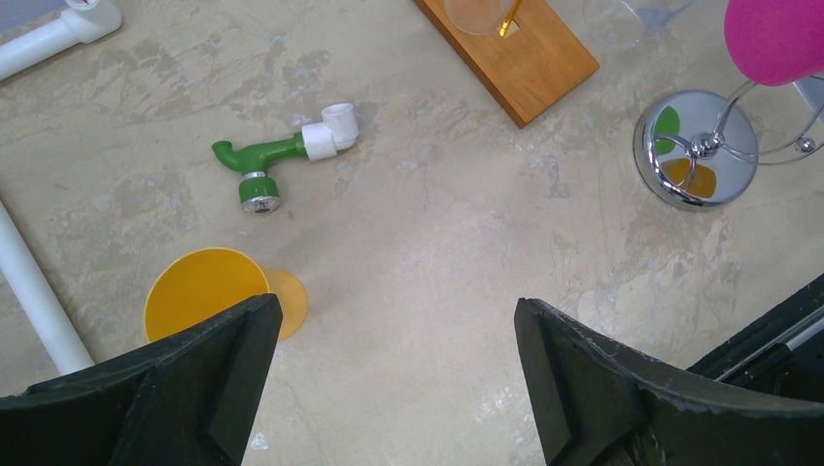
- the green pipe fitting at (250, 160) distance (gripper tips): 0.339 m
- axial distance tip to the yellow cup: 0.105 m
- the yellow cup horizontal side vs hand: left
